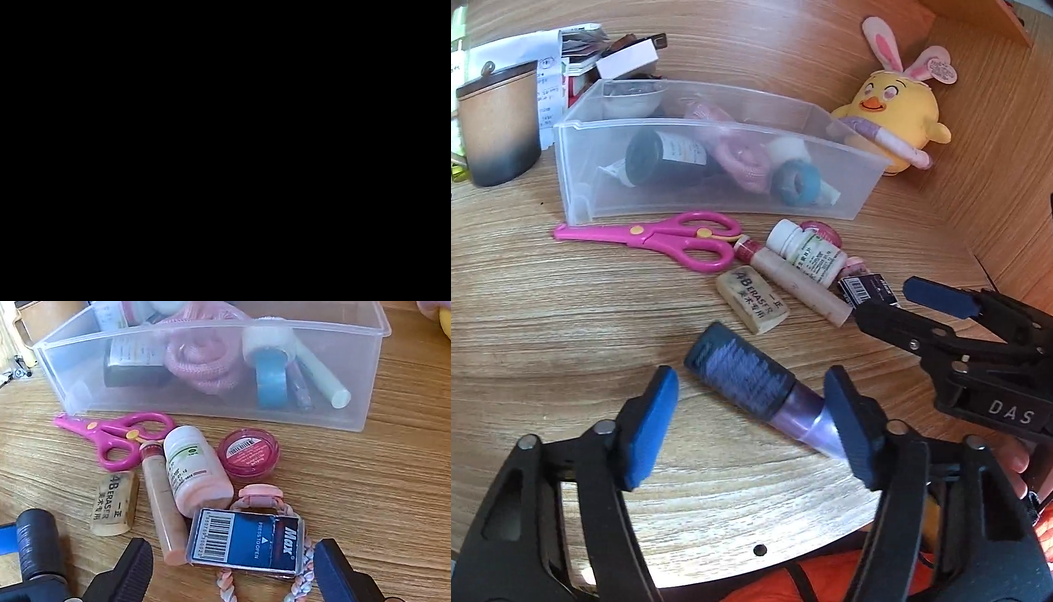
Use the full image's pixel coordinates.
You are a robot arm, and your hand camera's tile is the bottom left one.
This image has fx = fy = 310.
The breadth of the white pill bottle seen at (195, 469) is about 0.028 m.
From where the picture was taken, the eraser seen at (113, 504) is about 0.163 m away.
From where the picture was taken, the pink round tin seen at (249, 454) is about 0.175 m away.
